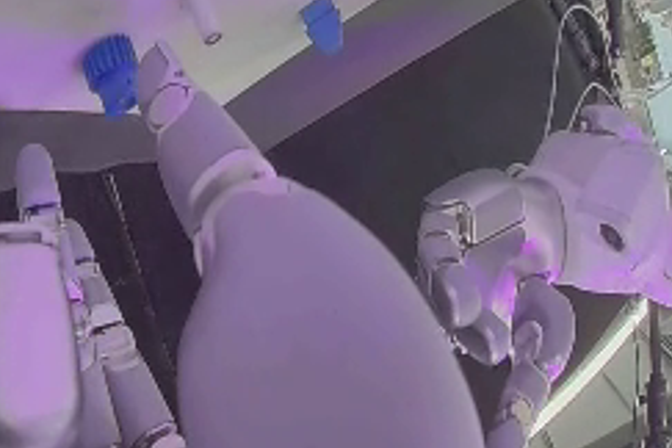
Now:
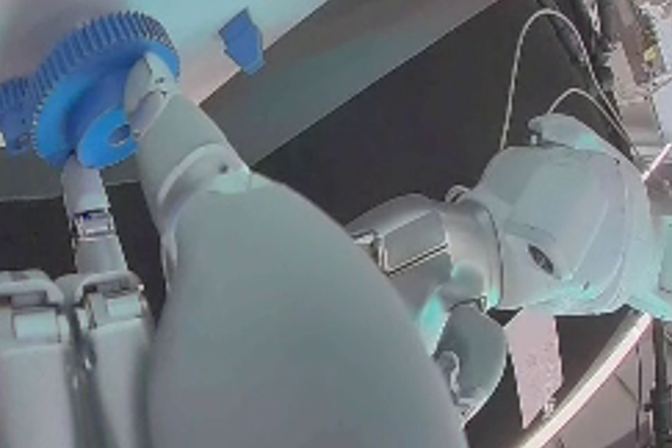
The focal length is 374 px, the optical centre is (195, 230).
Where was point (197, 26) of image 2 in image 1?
[286, 4]
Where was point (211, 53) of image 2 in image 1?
[292, 30]
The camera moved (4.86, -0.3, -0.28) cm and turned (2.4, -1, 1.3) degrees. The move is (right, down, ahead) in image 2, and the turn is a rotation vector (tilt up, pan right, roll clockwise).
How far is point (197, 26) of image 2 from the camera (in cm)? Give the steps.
Same point in image 1: (286, 4)
Lens distortion: too large to triangulate
Depth by eye ≈ 18.9 cm
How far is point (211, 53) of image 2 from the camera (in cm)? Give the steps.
Same point in image 1: (292, 30)
Lens distortion: too large to triangulate
Depth by eye ≈ 22.6 cm
